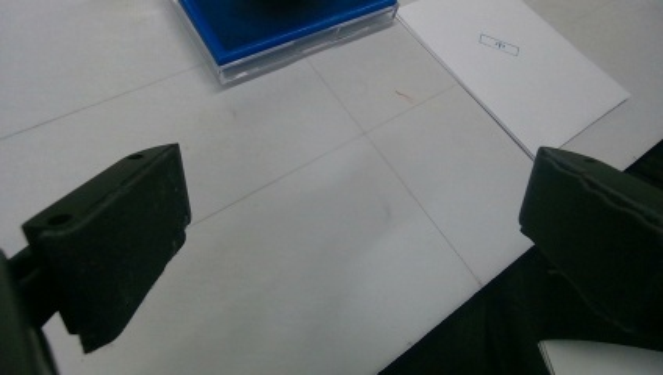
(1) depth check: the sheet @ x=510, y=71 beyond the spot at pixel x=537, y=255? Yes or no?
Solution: yes
